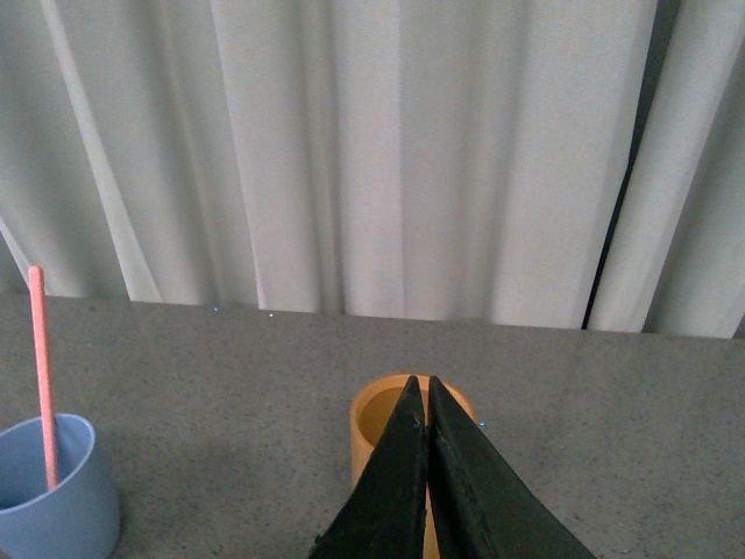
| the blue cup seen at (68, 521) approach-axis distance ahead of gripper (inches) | 4.2 |
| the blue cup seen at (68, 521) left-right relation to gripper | left |
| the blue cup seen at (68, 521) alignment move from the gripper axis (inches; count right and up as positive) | -8.3, -8.5 |
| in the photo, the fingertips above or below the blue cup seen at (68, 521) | above |
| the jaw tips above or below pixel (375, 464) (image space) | above |
